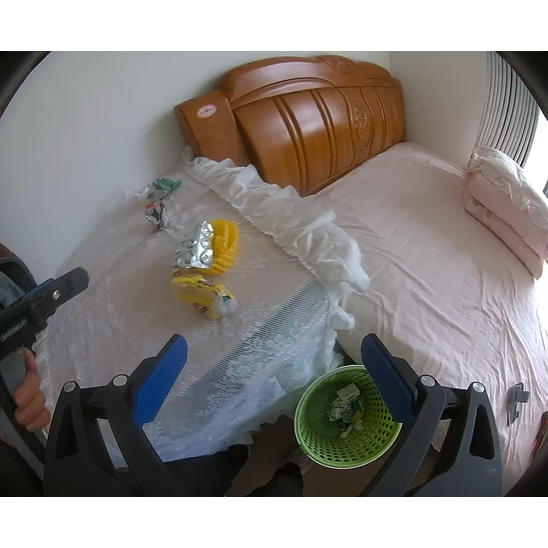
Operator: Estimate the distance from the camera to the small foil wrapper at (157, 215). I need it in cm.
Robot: ~35.0 cm.
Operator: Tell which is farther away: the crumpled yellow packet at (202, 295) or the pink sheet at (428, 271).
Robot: The pink sheet.
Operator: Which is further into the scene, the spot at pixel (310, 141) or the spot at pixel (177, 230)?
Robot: The spot at pixel (310, 141).
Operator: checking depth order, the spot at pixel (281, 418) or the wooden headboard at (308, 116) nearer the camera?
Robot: The wooden headboard at (308, 116).
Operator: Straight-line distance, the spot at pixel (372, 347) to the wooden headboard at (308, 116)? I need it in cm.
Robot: ~78.1 cm.
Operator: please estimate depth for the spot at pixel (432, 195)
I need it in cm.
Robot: ~75.4 cm.
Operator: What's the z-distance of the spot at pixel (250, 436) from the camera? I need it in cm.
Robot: ~59.7 cm.
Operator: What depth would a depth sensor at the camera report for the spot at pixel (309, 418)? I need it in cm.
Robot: ~56.0 cm.
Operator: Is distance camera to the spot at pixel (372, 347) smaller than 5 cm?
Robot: No.
